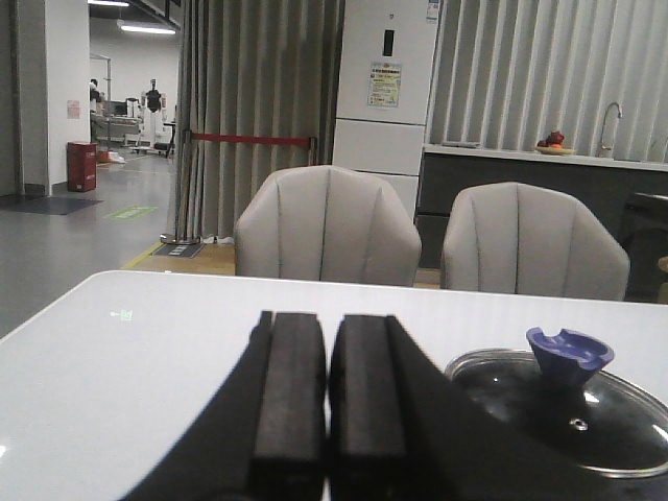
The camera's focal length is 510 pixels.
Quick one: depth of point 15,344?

I'd estimate 593 mm.

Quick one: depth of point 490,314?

I'd estimate 831 mm.

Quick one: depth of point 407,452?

I'd estimate 81 mm.

